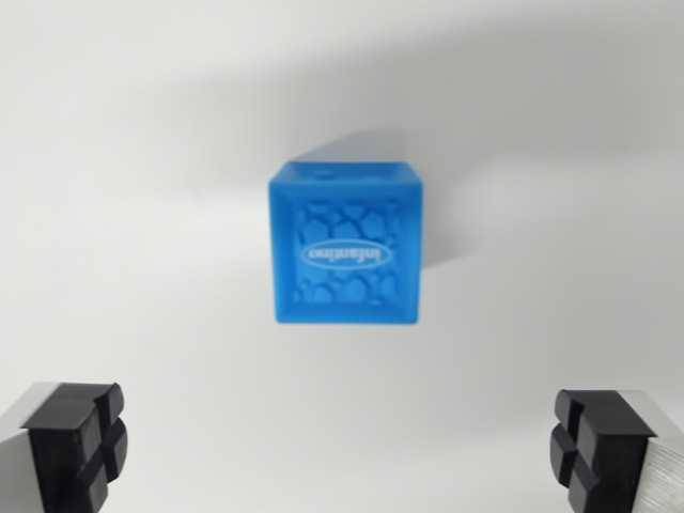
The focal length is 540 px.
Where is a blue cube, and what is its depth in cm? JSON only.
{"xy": [345, 218], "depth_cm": 19.1}
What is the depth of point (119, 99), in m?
0.23
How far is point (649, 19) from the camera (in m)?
0.22
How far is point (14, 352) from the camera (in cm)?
26.3
